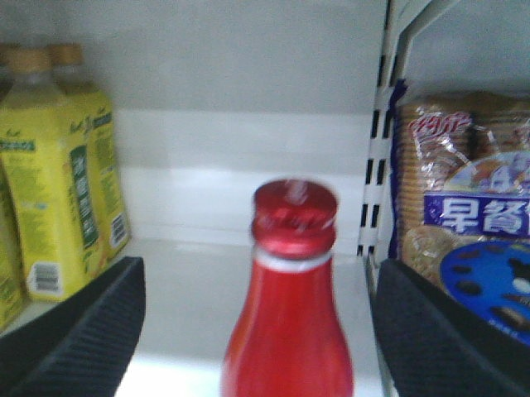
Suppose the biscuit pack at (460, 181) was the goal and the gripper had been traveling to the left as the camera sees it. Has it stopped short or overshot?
overshot

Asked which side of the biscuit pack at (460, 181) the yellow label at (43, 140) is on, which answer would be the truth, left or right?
left

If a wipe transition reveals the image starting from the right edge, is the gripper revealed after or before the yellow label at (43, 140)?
before

